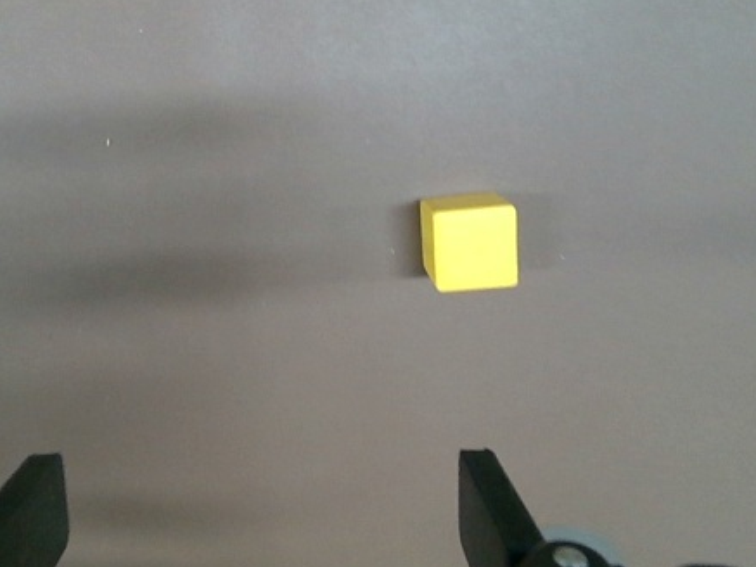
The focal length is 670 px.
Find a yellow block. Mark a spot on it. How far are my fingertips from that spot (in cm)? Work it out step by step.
Where the fingertips would meet: at (262, 464), depth: about 16.4 cm
Yellow block: at (469, 230), depth: about 39.6 cm
Forward = object depth - fingertip depth = 39.6 - 16.4 = 23.2 cm
Right of the fingertips: about 10.7 cm
Down from the fingertips: about -5.4 cm
Straight-line distance = sqrt(forward^2 + right^2 + down^2) = sqrt(23.2^2 + 10.7^2 + (-5.4)^2) = 26.1 cm
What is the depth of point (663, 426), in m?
0.471
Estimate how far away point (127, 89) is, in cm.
42.8
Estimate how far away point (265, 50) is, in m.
0.422
